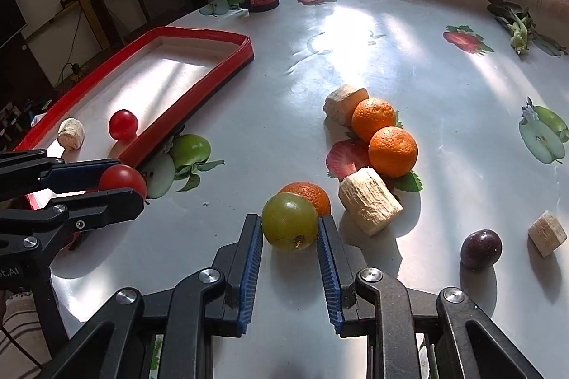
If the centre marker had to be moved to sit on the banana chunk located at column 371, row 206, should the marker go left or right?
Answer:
Right
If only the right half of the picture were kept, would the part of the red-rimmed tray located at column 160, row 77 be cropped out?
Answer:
Yes
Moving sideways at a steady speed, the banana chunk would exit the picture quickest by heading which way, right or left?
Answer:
Right
